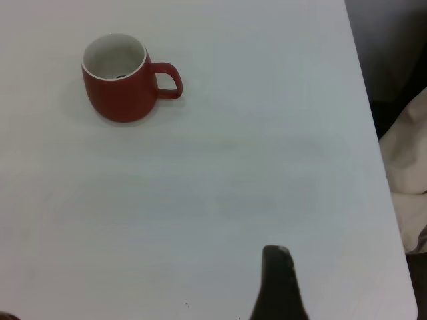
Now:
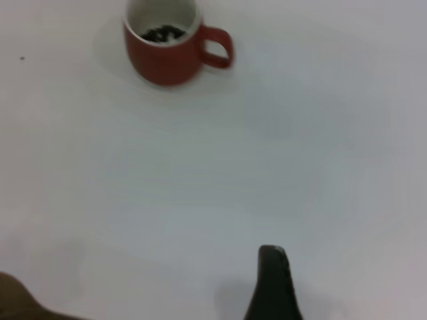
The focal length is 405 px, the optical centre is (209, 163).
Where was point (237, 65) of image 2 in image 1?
[188, 96]
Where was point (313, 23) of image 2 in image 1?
[244, 55]
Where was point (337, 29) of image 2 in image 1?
[265, 55]
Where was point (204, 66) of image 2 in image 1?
[159, 101]
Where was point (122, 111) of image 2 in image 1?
[91, 149]
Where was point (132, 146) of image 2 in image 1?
[105, 177]
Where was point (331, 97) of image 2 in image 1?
[273, 107]
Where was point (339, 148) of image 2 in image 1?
[289, 145]
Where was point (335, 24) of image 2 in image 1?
[262, 52]
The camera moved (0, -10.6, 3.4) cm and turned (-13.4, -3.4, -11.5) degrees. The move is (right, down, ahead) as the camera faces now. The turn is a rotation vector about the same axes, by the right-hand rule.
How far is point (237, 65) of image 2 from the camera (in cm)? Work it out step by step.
Match in image 1: (188, 96)
Lens distortion: small
Without the rotation = (188, 96) rotated by (13.4, 3.4, 11.5) degrees = (236, -7)
Disparity in y = -7 - 65 = -72 px
Pixels from centre = -7 - 163 = -170 px
Depth = (focal length * move down - pixels from centre * move ahead) / disparity = (405 * (-10.6) - (-170) * 3.4) / (-72) = (-4293 - (-578)) / (-72) = -3715 / (-72) = 51.6 cm
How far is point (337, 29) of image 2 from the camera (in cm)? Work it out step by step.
Match in image 1: (265, 55)
Lens distortion: small
Without the rotation = (265, 55) rotated by (13.4, 3.4, 11.5) degrees = (329, -39)
Disparity in y = -39 - 29 = -68 px
Pixels from centre = -39 - 163 = -202 px
Depth = (focal length * move down - pixels from centre * move ahead) / disparity = (405 * (-10.6) - (-202) * 3.4) / (-68) = (-4293 - (-686.8)) / (-68) = -3606.2 / (-68) = 53.0 cm
